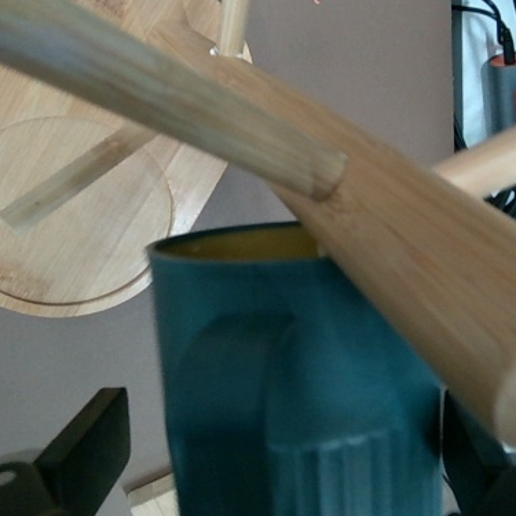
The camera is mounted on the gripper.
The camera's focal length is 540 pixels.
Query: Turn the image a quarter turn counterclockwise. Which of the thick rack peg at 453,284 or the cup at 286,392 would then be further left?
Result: the thick rack peg
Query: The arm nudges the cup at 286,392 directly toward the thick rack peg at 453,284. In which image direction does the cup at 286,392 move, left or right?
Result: right
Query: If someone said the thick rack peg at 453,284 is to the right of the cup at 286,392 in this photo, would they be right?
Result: yes
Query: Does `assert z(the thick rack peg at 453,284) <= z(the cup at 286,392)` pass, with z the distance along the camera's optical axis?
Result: yes
